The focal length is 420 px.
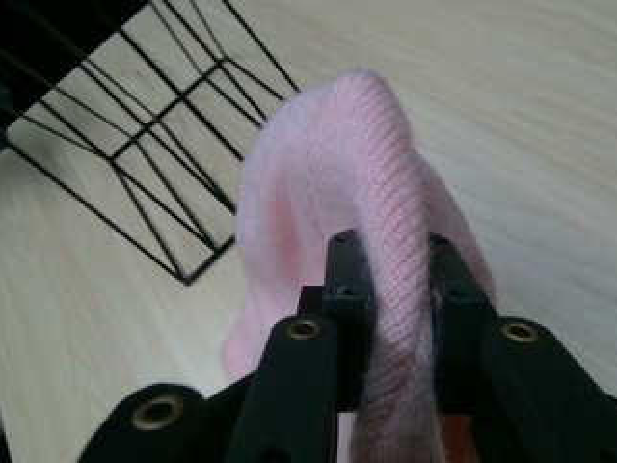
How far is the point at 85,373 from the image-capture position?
325 millimetres

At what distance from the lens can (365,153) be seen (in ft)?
0.288

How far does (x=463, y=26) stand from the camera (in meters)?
0.327

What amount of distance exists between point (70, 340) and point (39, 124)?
298 mm

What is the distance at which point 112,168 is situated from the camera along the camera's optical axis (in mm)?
422

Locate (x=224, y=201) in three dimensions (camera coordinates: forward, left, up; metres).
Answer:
(0.344, 0.066, 0.024)

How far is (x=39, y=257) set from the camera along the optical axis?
1.338ft

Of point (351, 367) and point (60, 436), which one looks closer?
point (351, 367)

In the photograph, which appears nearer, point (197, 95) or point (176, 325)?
point (176, 325)

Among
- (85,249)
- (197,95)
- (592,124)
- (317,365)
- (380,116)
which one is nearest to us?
(317,365)

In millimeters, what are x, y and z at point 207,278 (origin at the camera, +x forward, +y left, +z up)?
(318, 74, -35)

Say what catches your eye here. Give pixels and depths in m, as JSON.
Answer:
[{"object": "pink hat", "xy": [361, 174], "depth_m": 0.088}]

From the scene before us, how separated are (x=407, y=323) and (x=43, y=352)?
0.368m

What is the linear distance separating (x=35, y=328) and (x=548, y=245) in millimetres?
397

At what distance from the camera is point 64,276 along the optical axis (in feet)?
1.251

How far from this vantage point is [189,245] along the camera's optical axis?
0.339 m

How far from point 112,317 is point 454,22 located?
0.361 meters

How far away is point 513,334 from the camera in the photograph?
69 millimetres
